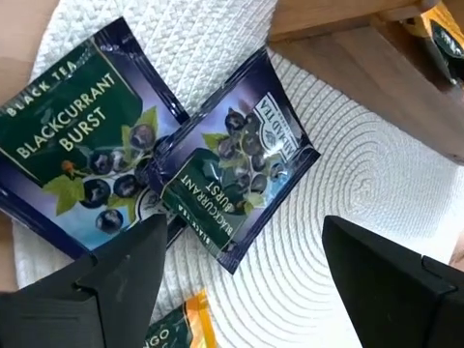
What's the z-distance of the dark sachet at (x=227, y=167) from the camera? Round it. 13 cm.
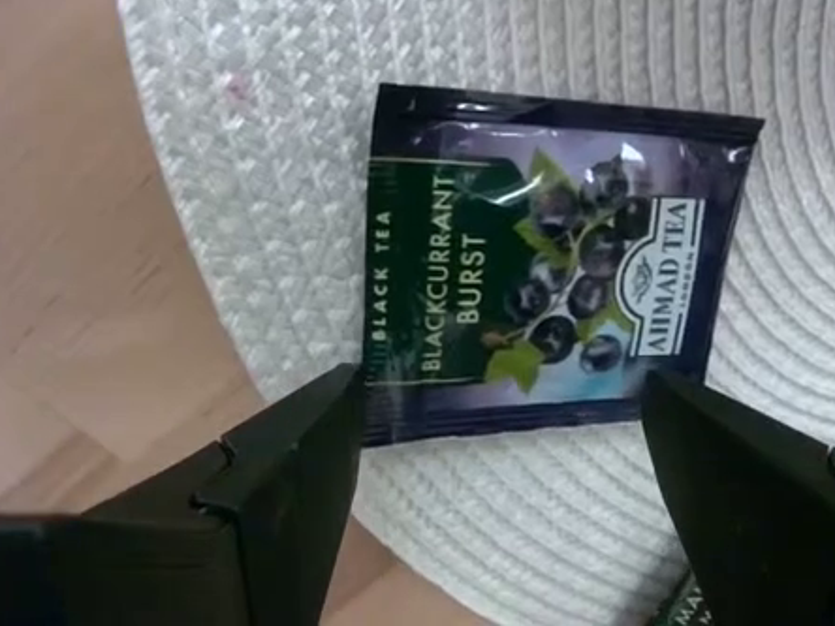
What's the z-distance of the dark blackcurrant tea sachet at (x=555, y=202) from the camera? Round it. 11 cm.
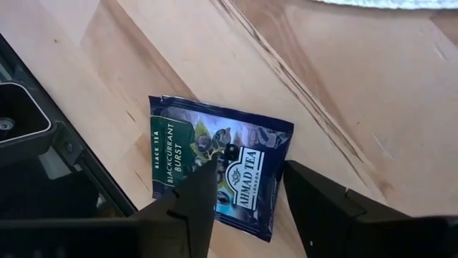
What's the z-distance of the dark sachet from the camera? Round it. 11 cm.
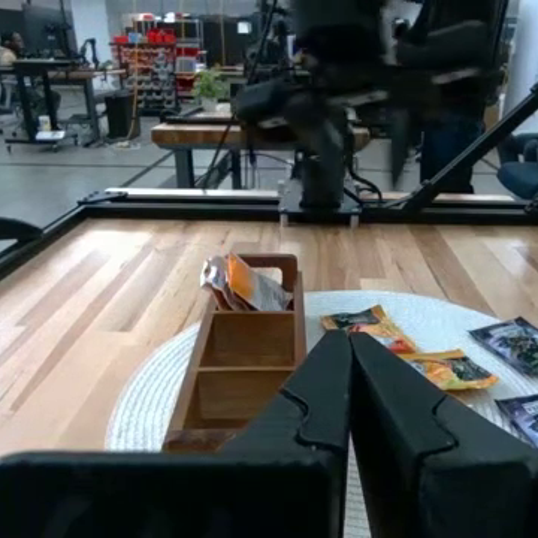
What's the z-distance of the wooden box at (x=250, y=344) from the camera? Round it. 38 cm.
